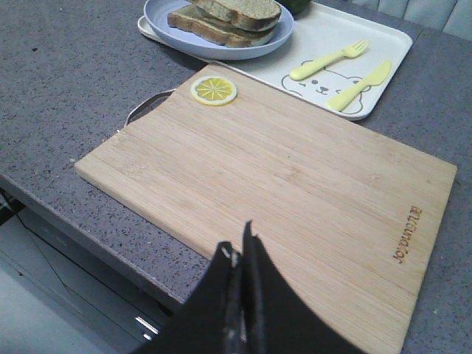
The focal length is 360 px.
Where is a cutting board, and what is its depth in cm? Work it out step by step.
Position in the image: (343, 202)
Edge pixels: (117, 132), (426, 265)
Size in the image = √((426 - 117)² + (265 - 132)²) = 336 px
Physical size ≈ 32.8 cm
Distance = focal length · physical size / size in the image = 360 · 32.8 / 336 = 35.1 cm
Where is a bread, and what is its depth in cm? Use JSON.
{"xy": [187, 18], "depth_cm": 53.8}
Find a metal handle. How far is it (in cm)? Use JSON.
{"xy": [164, 94], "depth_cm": 46.6}
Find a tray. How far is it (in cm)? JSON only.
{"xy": [323, 29], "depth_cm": 61.3}
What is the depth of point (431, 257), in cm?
34.1
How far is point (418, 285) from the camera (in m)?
0.303
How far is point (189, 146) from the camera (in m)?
0.392
